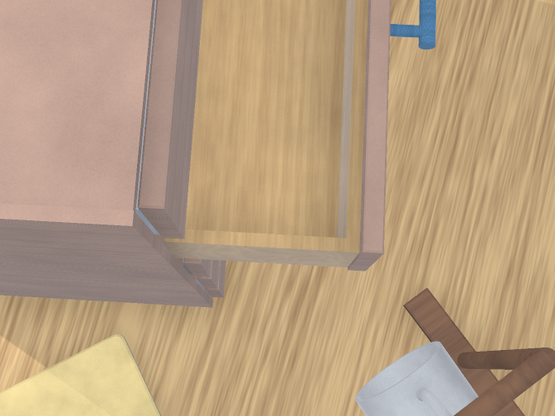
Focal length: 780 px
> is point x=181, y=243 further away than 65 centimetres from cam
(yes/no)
no
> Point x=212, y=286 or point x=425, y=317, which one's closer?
point x=212, y=286
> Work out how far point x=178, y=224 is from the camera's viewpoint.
40.1 centimetres
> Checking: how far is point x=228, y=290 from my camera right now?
81.9 centimetres
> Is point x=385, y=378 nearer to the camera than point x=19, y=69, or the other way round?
point x=19, y=69
